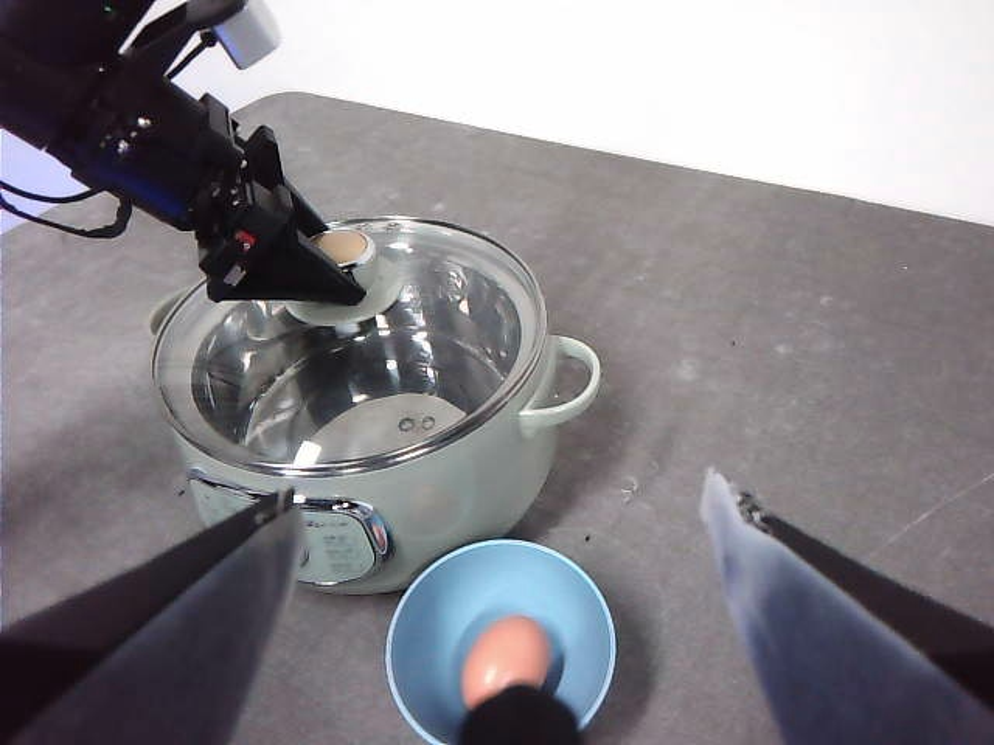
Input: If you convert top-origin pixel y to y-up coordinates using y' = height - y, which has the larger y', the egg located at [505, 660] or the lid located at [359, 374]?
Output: The lid
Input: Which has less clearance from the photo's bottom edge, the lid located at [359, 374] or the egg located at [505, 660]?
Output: The egg
